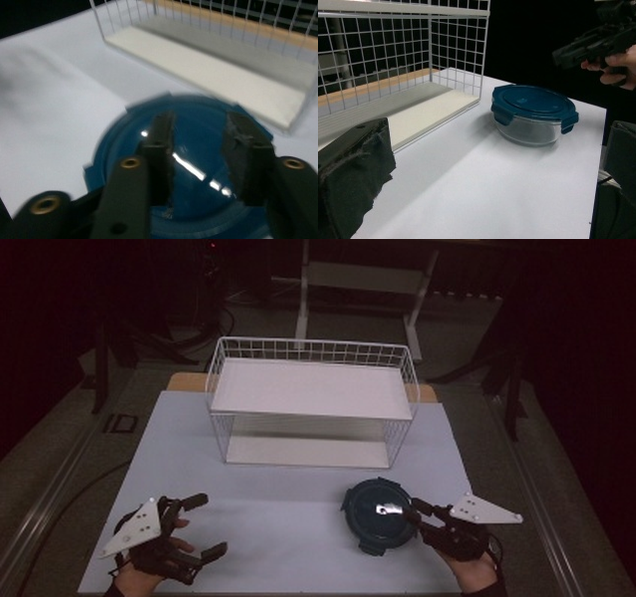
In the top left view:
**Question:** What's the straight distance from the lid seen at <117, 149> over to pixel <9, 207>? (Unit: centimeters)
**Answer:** Looks like 14.3 centimeters.

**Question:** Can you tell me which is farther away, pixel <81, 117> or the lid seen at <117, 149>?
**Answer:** Pixel <81, 117> is further.

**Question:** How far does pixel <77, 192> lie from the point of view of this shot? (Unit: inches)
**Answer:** 9.3 inches.

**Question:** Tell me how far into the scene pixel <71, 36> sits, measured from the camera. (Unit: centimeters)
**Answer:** 51.3 centimeters.

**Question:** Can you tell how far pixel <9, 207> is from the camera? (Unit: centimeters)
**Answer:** 23.3 centimeters.

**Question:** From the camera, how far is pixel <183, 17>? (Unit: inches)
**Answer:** Close to 20.0 inches.

